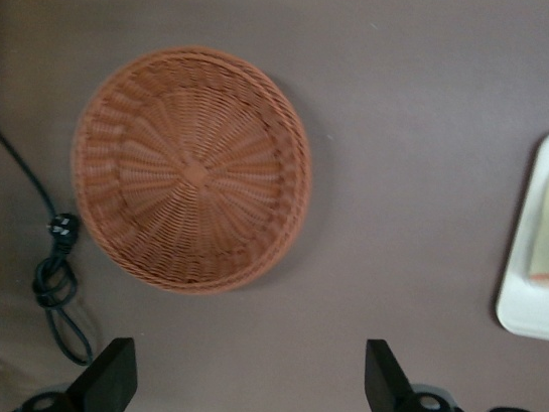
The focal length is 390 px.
Depth of point (x=33, y=102) from the viewer? In m, please.
0.53 m
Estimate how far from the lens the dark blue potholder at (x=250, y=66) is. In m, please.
not visible
If you stretched a string from point (x=42, y=9) straight to point (x=334, y=157), how long would it be? In m, please.
0.42 m
How far back from the lens is the basket at (x=191, y=169)? In m, please.
0.51 m
